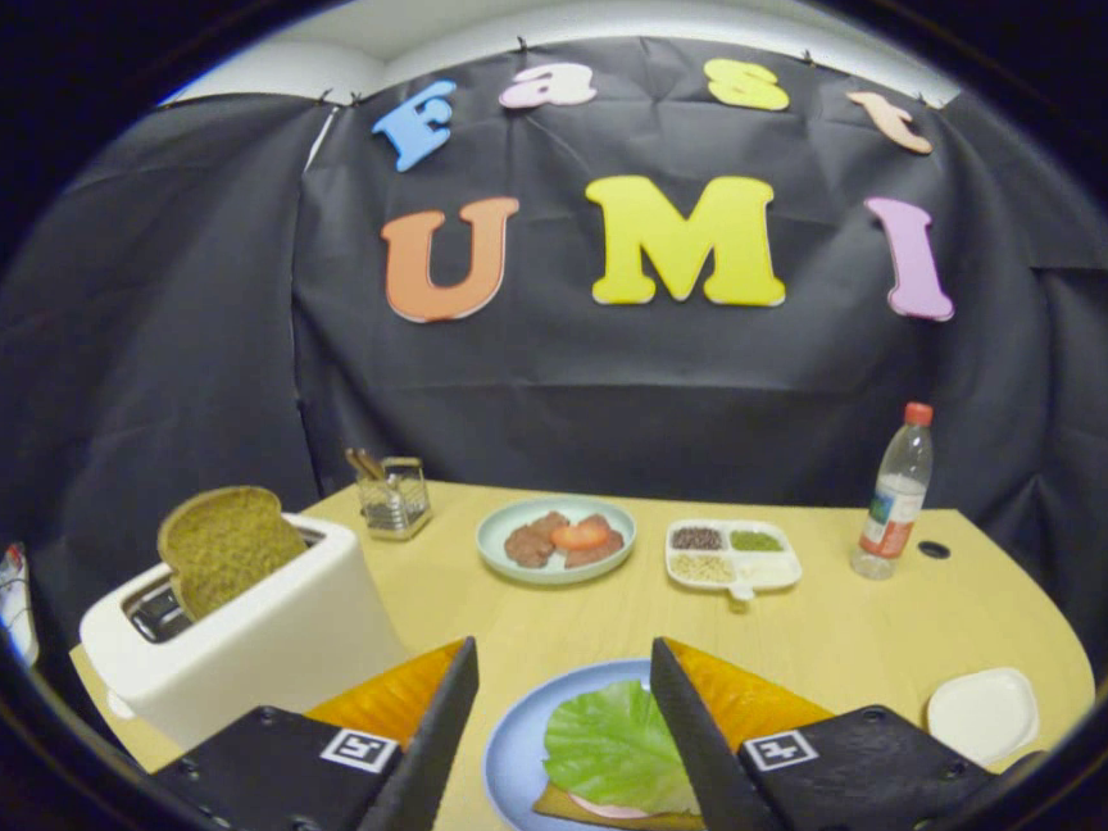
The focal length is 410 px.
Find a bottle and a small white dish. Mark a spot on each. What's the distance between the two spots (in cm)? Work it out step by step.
Bottle: pixel (907, 462), depth ≈ 34.0 cm
Small white dish: pixel (576, 507), depth ≈ 60.9 cm
Offset across the image ≈ 36.5 cm
Depth offset = 60.9 − 34.0 = 26.9 cm
Total distance = √(offset across the image² + depth offset²) = √(36.5² + 26.9²) = 45.3 cm
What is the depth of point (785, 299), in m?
0.630
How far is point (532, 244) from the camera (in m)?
0.693
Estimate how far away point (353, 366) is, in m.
0.815
